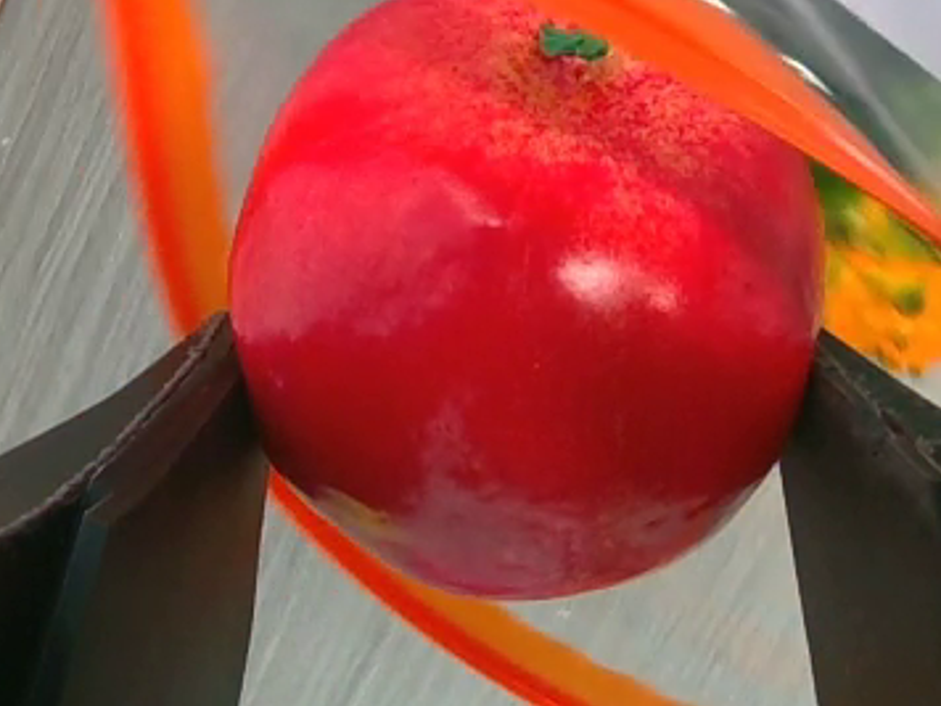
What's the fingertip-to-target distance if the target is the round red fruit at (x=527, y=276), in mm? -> About 47 millimetres from the round red fruit at (x=527, y=276).
